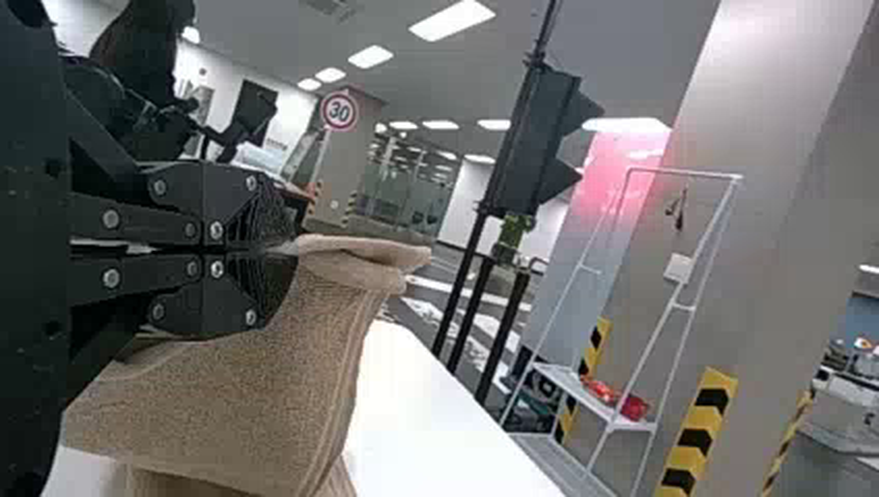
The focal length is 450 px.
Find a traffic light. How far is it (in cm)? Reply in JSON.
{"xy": [531, 177], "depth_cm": 222.4}
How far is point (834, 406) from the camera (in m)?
5.323
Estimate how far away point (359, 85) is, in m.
7.732
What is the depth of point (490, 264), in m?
2.581
